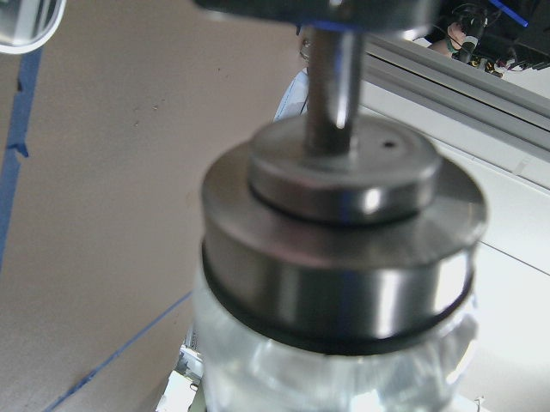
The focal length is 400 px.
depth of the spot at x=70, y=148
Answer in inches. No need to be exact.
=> ~9 in.
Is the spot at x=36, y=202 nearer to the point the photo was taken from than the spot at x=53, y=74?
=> Nope.
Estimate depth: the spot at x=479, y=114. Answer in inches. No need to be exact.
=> ~18 in.
